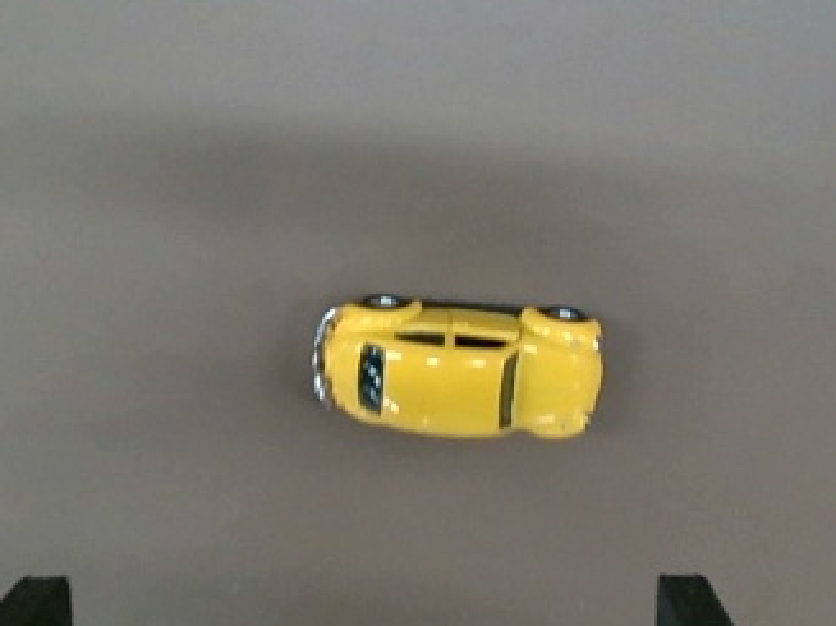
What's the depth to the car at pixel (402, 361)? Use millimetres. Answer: Close to 358 millimetres.
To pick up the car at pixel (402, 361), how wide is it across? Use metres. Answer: About 0.050 metres.
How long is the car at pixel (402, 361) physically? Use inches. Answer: Looks like 4.3 inches.
